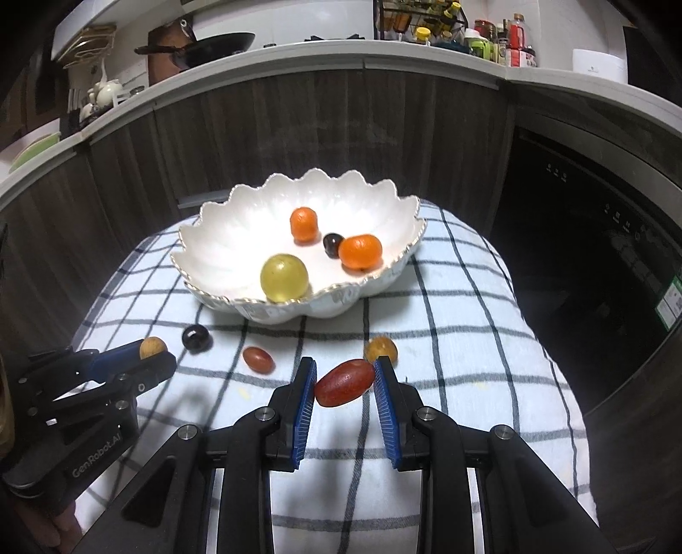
- Can you tell if pixel <253, 303> is closer to the camera than pixel <195, 91>?
= yes
- Q: distance between pixel <511, 397> and the red grape at <344, 382>? Measure in cm.
= 15.4
- Order pixel <470, 382> and the red grape at <344, 382> by distance to the camera: which is closest?
= red grape at <344, 382>
- Could you estimate how far pixel <309, 374> is from the camera? Measure in cm.
= 10.7
- Distance of pixel <434, 139> relative to pixel <195, 91>? Measure in cm.
= 64.9
- Okay, how far behind pixel <511, 397> does pixel <434, 139> sit? Measure in cm.
= 39.9
- For this image, determine the depth of pixel <303, 390>. Measure in cm.
= 9.6
- How far would I have to move to get from pixel <470, 382> to pixel <303, 390> in a straight line? Measure in cm.
= 15.2
